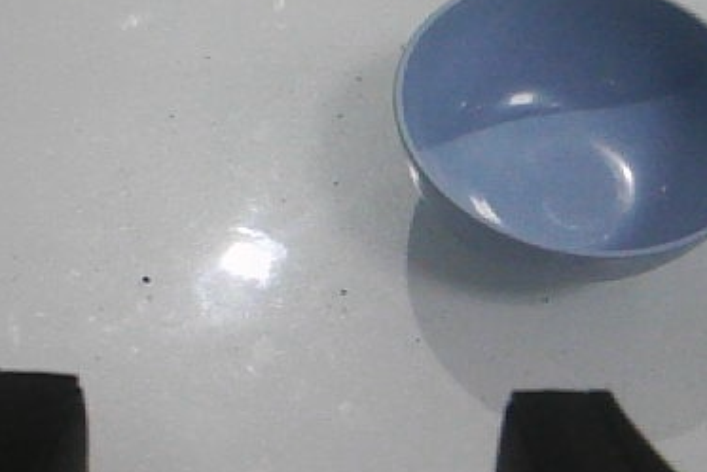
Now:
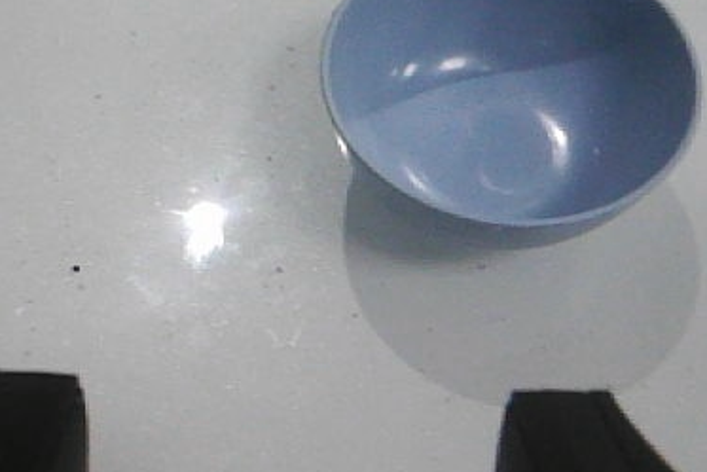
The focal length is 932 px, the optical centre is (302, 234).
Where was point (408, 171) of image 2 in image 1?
[475, 200]
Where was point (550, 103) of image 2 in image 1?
[618, 142]
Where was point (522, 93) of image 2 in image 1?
[587, 132]
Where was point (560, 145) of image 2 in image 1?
[626, 182]
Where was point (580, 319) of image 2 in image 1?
[644, 356]
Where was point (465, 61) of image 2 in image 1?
[534, 97]
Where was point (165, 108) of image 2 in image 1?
[235, 130]
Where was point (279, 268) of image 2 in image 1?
[343, 290]
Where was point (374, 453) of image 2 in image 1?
out of view
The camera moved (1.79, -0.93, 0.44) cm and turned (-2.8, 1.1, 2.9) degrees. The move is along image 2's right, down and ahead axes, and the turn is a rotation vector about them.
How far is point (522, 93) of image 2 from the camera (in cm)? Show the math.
Match in image 1: (587, 132)
Lens distortion: small
Without the rotation = (587, 132) rotated by (2.8, -1.1, -2.9) degrees = (563, 72)
Shift in x = 563 − 522 = 41 px
Pixels from centre = 563 − 302 = 261 px
Depth = (focal length × move right − pixels from centre × move ahead) ÷ shift = (932 × 1.79 − 261 × 0.44) ÷ 41 = (1668.28 − 114.84) ÷ 41 = 1553.44 ÷ 41 = 37.9 cm
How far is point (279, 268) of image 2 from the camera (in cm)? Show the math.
Match in image 1: (343, 290)
Lens distortion: small
Without the rotation = (343, 290) rotated by (2.8, -1.1, -2.9) degrees = (327, 243)
Shift in x = 327 − 279 = 48 px
Pixels from centre = 327 − 302 = 25 px
Depth = (focal length × move right − pixels from centre × move ahead) ÷ shift = (932 × 1.79 − 25 × 0.44) ÷ 48 = (1668.28 − 11) ÷ 48 = 1657.28 ÷ 48 = 34.5 cm
